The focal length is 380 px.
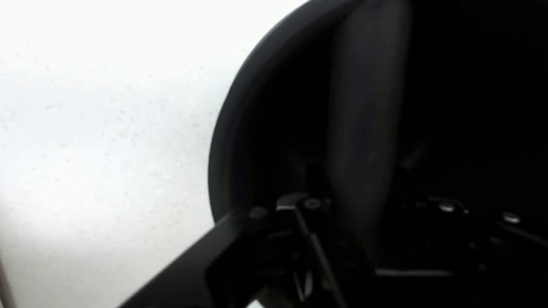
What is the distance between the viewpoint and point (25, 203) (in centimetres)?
36.5

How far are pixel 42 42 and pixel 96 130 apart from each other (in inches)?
3.19

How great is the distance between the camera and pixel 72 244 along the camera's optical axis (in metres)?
0.379

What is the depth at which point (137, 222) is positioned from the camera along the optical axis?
36.6cm

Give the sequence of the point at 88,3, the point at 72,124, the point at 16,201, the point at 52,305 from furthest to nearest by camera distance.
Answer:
1. the point at 52,305
2. the point at 16,201
3. the point at 72,124
4. the point at 88,3

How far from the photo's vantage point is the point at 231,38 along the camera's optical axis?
0.988 feet

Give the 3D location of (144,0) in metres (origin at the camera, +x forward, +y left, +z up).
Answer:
(0.297, 0.101, 0.120)

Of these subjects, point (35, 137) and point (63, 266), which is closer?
point (35, 137)

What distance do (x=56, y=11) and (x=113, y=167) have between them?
0.136 metres

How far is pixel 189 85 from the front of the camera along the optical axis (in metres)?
0.317

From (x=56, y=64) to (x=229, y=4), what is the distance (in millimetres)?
154

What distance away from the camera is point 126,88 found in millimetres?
322

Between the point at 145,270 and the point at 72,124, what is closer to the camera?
the point at 72,124

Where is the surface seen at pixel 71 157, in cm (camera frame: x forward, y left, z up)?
(34.7, 18.1, -0.3)

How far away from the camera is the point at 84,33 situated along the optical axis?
1.013 ft

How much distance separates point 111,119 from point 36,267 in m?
0.183

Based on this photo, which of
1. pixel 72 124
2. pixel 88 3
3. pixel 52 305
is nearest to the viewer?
pixel 88 3

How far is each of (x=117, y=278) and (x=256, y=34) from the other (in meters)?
0.280

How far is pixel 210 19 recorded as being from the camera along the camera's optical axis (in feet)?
0.977

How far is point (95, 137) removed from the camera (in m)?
0.339

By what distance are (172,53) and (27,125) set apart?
14.7 centimetres

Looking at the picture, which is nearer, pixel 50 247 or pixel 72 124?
pixel 72 124

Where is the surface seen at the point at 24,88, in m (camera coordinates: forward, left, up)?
(0.328, 0.210, 0.056)
